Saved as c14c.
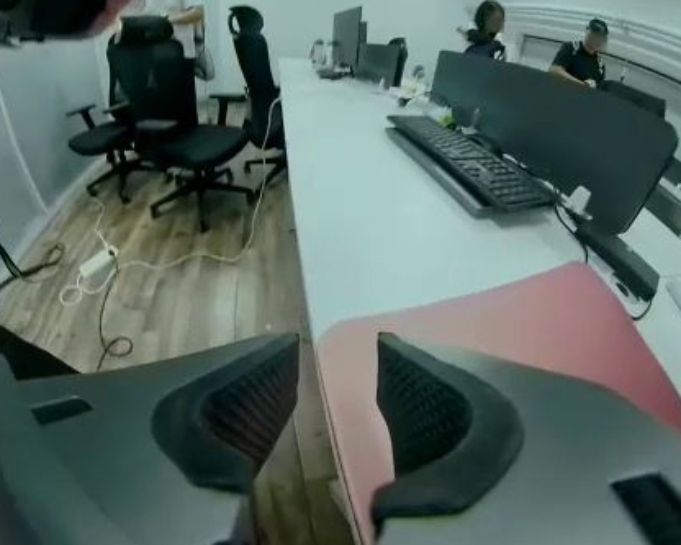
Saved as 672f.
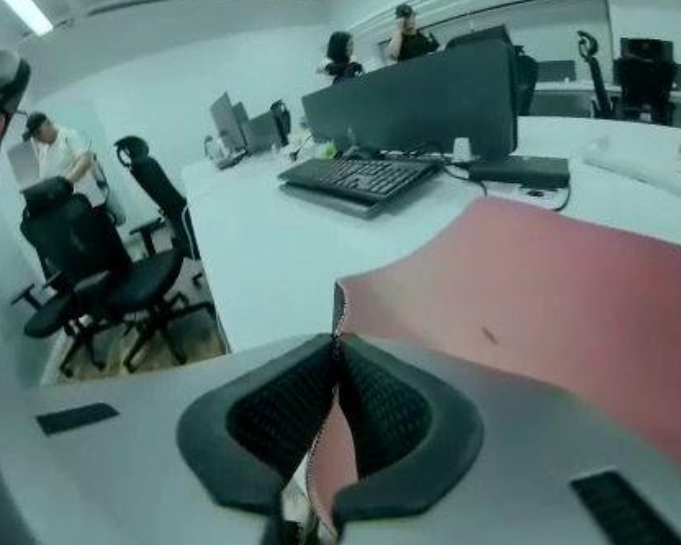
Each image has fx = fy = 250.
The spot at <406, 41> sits 161.3 centimeters from the camera.
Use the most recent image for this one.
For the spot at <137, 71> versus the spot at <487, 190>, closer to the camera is the spot at <487, 190>.
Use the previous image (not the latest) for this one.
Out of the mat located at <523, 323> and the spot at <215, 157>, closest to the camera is the mat located at <523, 323>.
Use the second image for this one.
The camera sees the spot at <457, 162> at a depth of 45.7 centimeters.
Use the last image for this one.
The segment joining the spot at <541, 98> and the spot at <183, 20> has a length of 504.6 centimeters.
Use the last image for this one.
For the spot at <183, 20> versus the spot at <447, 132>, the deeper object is the spot at <183, 20>.
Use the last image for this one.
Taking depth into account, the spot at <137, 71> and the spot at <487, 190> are 423.8 centimeters apart.
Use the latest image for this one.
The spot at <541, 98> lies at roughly 194.2 centimeters from the camera.
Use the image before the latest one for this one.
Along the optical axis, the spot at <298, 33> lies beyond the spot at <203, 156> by 133.3 centimeters.
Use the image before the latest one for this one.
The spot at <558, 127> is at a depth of 37.7 centimeters.
